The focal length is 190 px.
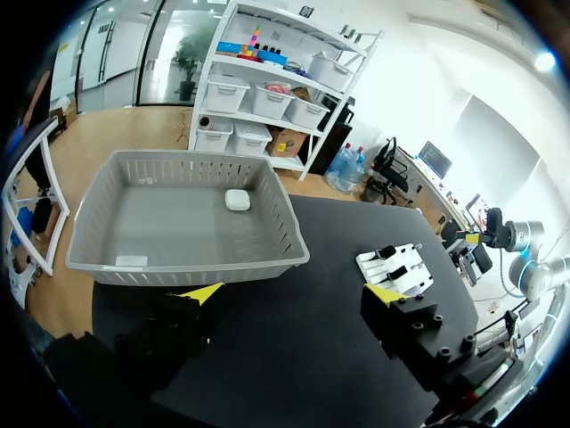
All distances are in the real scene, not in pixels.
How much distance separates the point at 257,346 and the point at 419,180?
109.21 inches

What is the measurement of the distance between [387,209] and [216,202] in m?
0.589

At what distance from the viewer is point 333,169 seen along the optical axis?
2181 millimetres

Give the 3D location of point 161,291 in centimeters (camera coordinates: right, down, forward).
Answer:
(-18.7, 10.4, 20.3)

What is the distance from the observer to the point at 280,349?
217 millimetres

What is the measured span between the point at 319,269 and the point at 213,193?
261 mm

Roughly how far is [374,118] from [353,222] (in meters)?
2.224

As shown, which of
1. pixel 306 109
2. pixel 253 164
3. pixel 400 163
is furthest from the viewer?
pixel 400 163

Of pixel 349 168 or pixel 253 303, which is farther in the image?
pixel 349 168

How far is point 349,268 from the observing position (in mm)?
375

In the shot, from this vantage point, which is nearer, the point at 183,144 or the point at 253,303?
the point at 253,303

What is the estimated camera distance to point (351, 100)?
1.722 meters

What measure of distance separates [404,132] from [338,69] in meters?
1.824

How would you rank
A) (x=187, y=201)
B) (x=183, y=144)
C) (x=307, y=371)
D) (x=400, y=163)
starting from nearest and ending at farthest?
(x=307, y=371)
(x=187, y=201)
(x=183, y=144)
(x=400, y=163)

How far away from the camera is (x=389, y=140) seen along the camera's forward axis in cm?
214.1

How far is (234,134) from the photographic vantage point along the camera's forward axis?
148.1 cm

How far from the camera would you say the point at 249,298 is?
25.5 cm

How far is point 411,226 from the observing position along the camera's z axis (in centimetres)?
64.6

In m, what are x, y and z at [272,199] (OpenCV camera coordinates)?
(-0.040, -0.034, 0.345)

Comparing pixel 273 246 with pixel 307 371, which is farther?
pixel 273 246

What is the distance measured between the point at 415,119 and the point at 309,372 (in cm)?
317.8

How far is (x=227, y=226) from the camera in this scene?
1.082 ft

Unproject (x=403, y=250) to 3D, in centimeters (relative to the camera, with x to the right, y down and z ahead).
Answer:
(32.4, 9.7, 48.6)
